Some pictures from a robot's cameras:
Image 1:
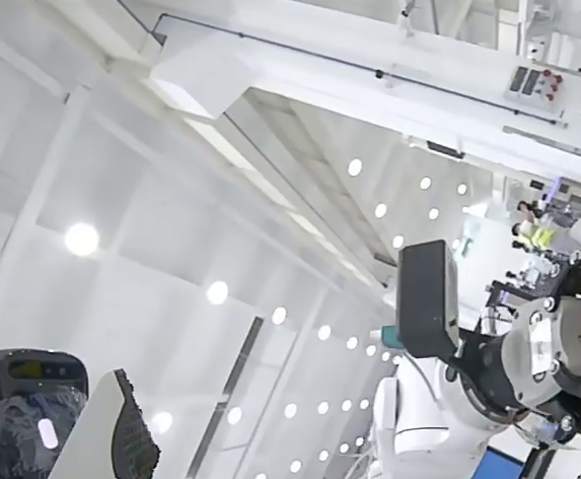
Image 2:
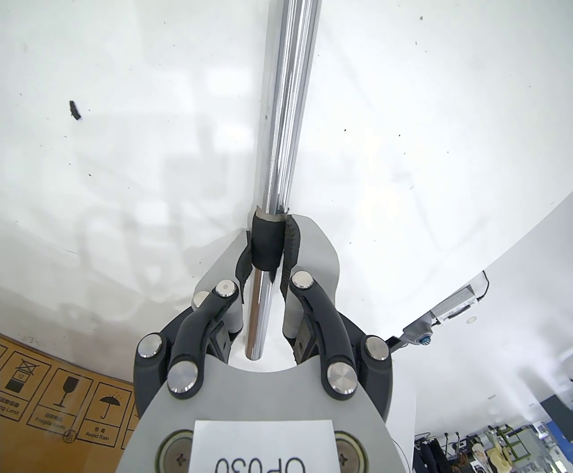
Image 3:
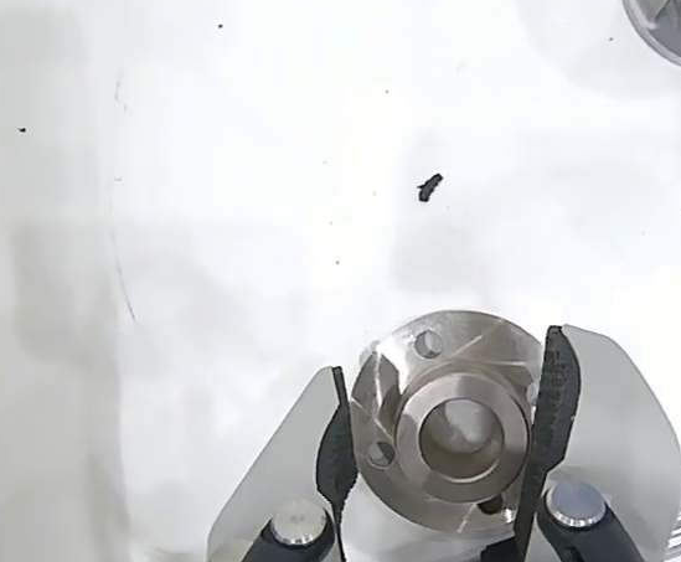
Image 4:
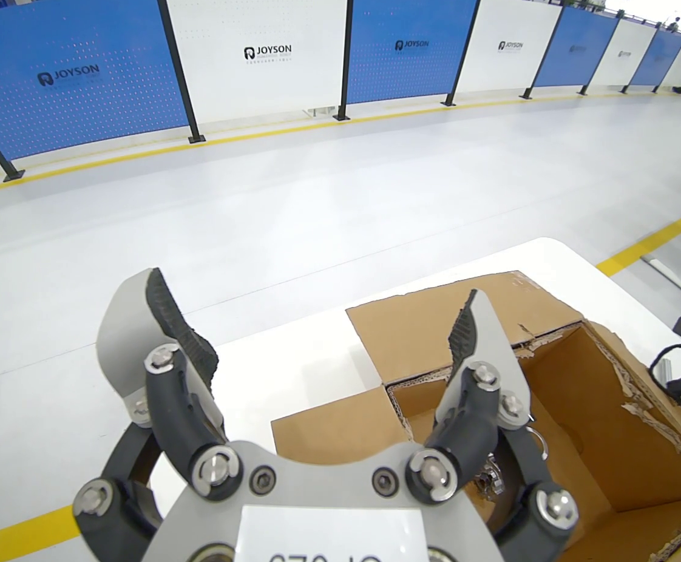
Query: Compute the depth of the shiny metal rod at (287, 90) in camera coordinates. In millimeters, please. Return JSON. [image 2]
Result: {"result_mm": 87}
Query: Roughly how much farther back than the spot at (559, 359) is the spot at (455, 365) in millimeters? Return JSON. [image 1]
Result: {"result_mm": 59}
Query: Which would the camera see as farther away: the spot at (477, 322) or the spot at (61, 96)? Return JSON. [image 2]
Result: {"result": "spot at (477, 322)"}
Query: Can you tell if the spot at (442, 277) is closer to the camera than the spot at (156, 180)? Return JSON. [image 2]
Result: {"result": false}
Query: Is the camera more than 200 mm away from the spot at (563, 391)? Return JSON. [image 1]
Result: {"result": true}
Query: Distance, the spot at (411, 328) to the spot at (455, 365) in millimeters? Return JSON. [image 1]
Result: {"result_mm": 86}
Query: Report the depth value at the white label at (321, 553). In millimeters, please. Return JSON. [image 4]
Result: {"result_mm": 59}
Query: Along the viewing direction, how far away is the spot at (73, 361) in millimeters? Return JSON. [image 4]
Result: {"result_mm": 1075}
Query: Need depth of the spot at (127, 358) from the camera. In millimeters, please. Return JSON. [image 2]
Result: {"result_mm": 181}
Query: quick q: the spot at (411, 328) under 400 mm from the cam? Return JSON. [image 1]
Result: {"result": true}
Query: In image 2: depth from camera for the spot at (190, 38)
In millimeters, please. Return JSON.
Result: {"result_mm": 81}
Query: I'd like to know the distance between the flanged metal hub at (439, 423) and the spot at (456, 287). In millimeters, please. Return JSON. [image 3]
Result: {"result_mm": 34}
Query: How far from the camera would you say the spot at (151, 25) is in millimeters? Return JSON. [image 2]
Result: {"result_mm": 78}
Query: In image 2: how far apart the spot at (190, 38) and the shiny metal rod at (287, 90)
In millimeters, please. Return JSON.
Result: {"result_mm": 43}
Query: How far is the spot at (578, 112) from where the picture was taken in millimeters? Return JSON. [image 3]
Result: {"result_mm": 143}
